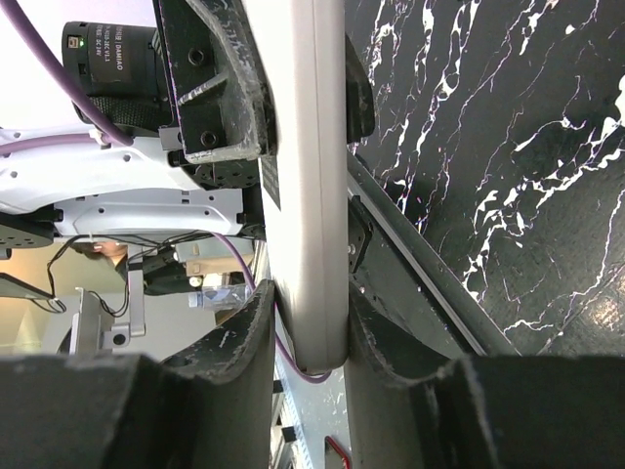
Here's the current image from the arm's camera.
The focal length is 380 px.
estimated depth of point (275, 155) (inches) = 4
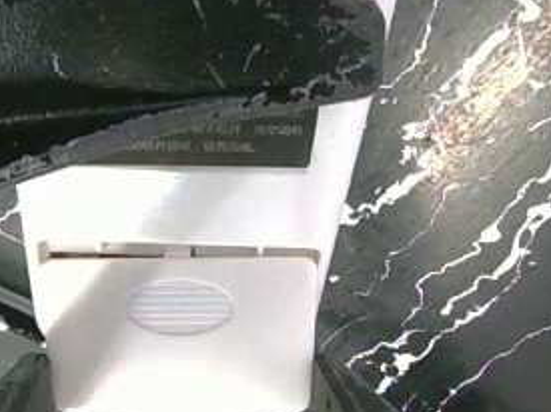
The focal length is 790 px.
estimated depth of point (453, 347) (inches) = 13
